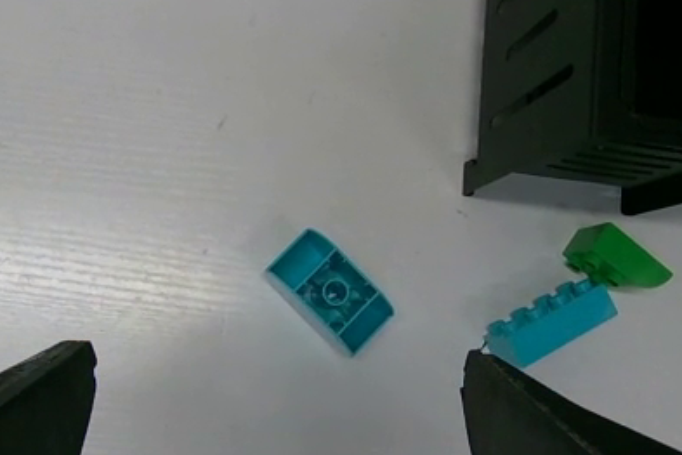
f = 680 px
**Question:** From this photo, how wide is the green wedge? (Unit: centimeters)
**Answer:** The real-world width of the green wedge is close to 2.9 centimeters.

**Question:** Give me the direct distance from the green wedge at (616, 257) to the teal-blue brick at (330, 290). (Unit: centimeters)
**Answer:** distance from the green wedge to the teal-blue brick at (330, 290) is roughly 15.9 centimeters

**Question:** Distance from the longer teal brick at (550, 323) to the white counter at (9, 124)? (Unit: centimeters)
**Answer:** Taking depth into account, the white counter and the longer teal brick at (550, 323) are 30.2 centimeters apart.

**Question:** Where along the depth axis is the white counter, counting from the camera? (Unit: centimeters)
**Answer:** The estimated depth of the white counter from the camera is 35.3 centimeters.

**Question:** how long is the green wedge actually, not in the image
(Unit: centimeters)
**Answer:** The length of the green wedge is about 4.6 centimeters.

